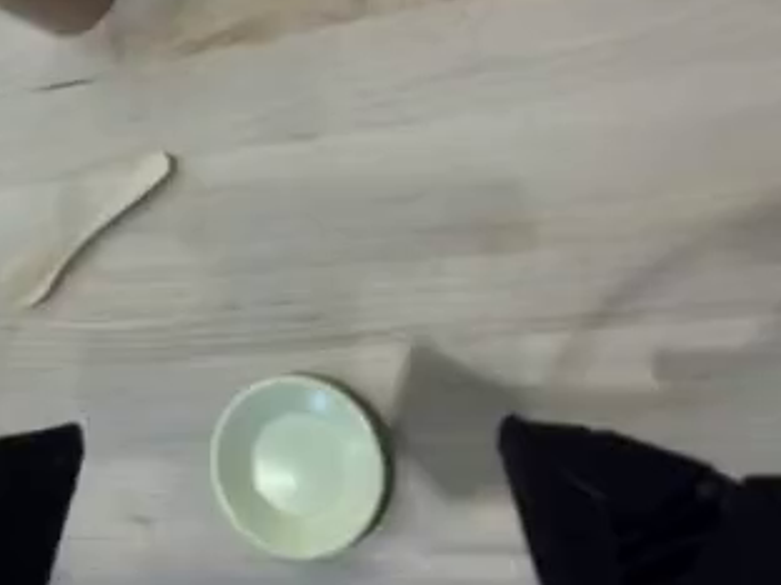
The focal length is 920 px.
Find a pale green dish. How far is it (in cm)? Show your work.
Pixel: (301, 461)
Opposite edges: (300, 373), (300, 558)
Apparent size = 558 - 373 = 185 px
Real size ≈ 8.0 cm
Depth = focal length × real size / apparent size = 920 × 8.0 / 185 = 39.8 cm
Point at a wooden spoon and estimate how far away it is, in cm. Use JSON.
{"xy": [86, 216], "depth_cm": 43.6}
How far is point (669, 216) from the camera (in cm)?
34.1
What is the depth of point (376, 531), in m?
0.392
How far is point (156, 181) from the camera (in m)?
0.417
